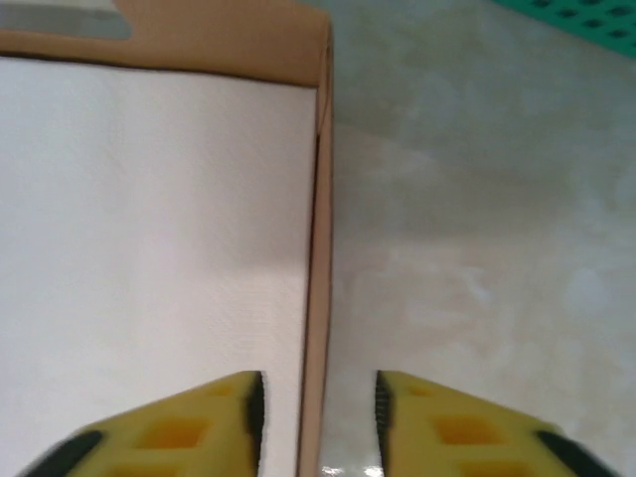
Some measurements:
What's the camera's distance to the spot at column 410, row 163?
0.163 m
Tell me if the spot at column 44, row 291 is nearer to the camera than 0.08 m.
no
Find the depth of the spot at column 494, row 196.
0.165 m
What's the distance to the spot at column 114, row 375 from the camera position?
0.159 m
The spot at column 557, row 156 — depth?
0.166 m
Taking depth into account, what's the distance between the spot at column 494, row 196 and the spot at column 557, row 156?
0.033 m
What is the depth value of the spot at column 582, row 132?
0.166 m
Give me the range from the camera to the spot at column 23, row 23.
0.152 m
